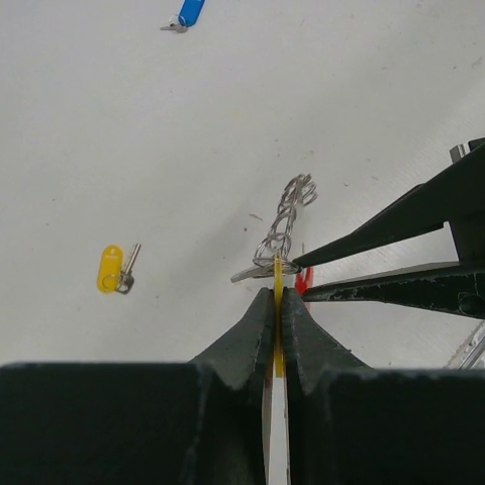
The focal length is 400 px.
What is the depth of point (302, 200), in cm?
40.5
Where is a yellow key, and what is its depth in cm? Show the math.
Position in the image: (109, 277)
Opposite edges: (106, 292), (114, 246)
Size in the image = √((114 - 106)² + (292 - 246)²) = 47 px
Actual size ≈ 4.8 cm
Distance = focal length × actual size / size in the image = 400 × 4.8 / 47 = 40.9 cm
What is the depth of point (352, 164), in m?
0.410
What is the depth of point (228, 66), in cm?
43.9
